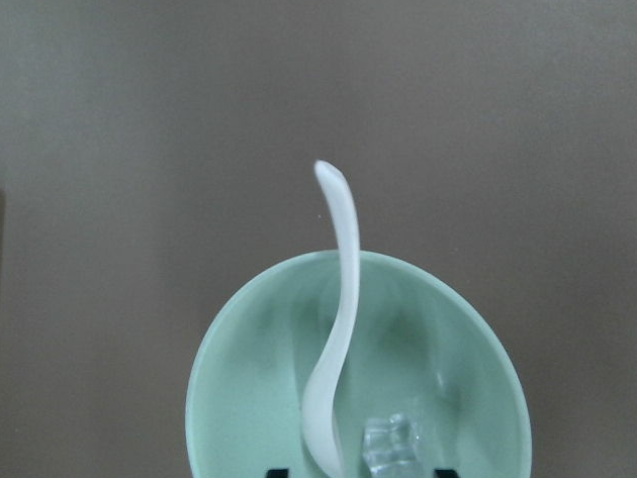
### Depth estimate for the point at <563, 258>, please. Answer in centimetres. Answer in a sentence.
In this image, the depth of the point at <563, 258> is roughly 21.4 centimetres.

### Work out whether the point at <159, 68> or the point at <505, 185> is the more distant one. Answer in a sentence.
Looking at the point at <159, 68> and the point at <505, 185>, the one further back is the point at <159, 68>.

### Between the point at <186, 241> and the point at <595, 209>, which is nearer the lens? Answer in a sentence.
Between the point at <595, 209> and the point at <186, 241>, the one more in the foreground is the point at <595, 209>.

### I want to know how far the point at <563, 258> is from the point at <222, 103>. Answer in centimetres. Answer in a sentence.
In the real scene, the point at <563, 258> and the point at <222, 103> are separated by 20.1 centimetres, point to point.

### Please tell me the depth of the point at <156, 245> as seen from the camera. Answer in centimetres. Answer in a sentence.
The point at <156, 245> sits 27.9 centimetres from the camera.

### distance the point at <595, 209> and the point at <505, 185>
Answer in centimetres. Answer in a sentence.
The 3D distance between the point at <595, 209> and the point at <505, 185> comes to 4.0 centimetres.

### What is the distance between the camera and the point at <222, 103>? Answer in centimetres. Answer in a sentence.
From the look of it, the point at <222, 103> is 27.7 centimetres from the camera.

